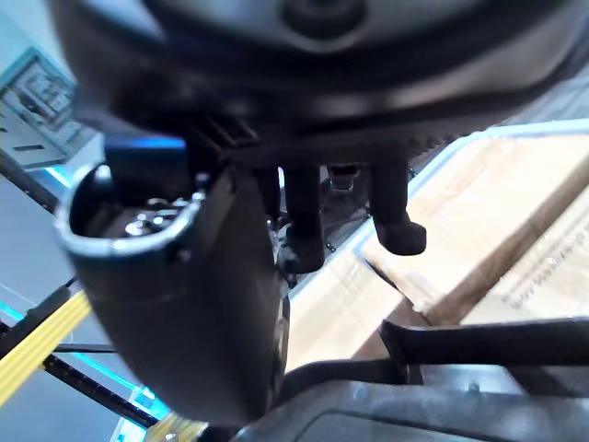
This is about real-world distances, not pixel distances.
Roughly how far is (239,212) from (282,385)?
23.4 cm

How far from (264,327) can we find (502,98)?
0.074m

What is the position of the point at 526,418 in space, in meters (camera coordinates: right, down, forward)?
(0.112, 0.095, 0.138)

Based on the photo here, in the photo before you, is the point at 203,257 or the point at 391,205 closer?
the point at 203,257

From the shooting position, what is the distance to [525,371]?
0.520ft

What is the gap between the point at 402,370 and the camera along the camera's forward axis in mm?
196

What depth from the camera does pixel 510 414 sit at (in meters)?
0.144

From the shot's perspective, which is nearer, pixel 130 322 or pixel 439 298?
pixel 130 322

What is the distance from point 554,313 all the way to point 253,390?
0.198m

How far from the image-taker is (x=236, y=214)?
6.2 cm

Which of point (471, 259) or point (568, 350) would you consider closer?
point (568, 350)

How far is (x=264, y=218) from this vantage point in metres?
0.079

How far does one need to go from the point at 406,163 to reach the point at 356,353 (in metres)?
0.196

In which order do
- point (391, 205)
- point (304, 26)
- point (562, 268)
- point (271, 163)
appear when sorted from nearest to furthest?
point (304, 26) < point (271, 163) < point (391, 205) < point (562, 268)

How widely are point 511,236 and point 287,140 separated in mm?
230

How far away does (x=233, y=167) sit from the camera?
62 millimetres

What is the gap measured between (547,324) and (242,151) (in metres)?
0.191

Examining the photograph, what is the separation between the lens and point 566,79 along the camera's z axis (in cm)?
6.1

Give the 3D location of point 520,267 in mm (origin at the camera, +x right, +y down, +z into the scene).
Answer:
(166, 30, 212)

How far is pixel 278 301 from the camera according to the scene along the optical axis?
8.9 centimetres

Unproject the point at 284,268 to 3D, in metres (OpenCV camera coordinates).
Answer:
(-0.006, 0.016, 0.107)

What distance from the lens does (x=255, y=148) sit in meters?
0.062

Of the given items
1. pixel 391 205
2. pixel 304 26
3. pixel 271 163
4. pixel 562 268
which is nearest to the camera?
pixel 304 26
